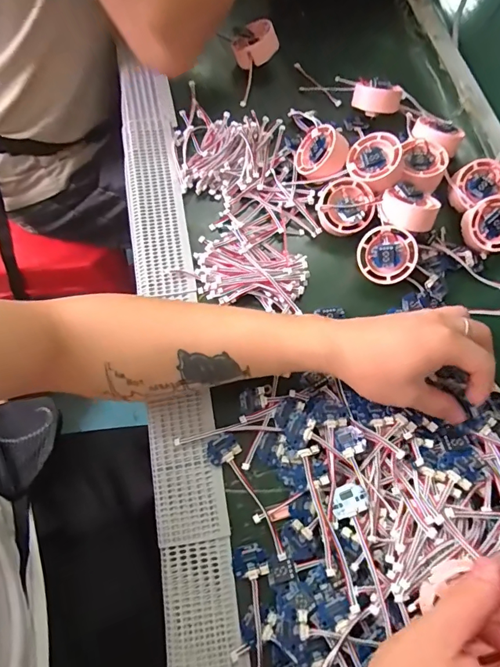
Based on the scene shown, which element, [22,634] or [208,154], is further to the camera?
[208,154]

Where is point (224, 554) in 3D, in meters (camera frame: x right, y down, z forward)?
(-0.020, 0.173, 0.337)

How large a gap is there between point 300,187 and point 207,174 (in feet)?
0.330

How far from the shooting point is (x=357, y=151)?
0.448m

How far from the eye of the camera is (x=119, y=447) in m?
0.554

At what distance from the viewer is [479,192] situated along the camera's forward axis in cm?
45.3

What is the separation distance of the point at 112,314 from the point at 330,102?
39.3 centimetres

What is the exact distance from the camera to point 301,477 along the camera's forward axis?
353 millimetres

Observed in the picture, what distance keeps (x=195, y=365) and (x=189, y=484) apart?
0.336 ft

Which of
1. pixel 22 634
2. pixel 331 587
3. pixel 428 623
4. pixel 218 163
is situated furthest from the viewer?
pixel 218 163

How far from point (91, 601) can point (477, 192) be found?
1.833 ft

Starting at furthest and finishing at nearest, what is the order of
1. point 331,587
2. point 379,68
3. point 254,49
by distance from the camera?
point 379,68 > point 254,49 > point 331,587

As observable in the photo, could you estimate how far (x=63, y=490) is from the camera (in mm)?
456

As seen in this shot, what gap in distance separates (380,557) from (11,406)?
46.0 cm

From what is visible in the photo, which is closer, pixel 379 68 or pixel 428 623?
pixel 428 623

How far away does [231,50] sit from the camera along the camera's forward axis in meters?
0.543

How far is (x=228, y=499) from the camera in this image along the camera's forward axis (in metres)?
0.352

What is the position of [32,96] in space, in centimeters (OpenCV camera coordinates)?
(-26.2, -28.6, 52.1)

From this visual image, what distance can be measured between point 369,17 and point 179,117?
0.357 m

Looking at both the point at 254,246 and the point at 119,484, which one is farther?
the point at 119,484

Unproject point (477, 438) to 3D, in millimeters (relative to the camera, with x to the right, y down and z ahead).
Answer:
(188, 87, 357)

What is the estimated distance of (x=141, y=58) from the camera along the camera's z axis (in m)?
0.492

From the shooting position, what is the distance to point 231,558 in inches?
13.20
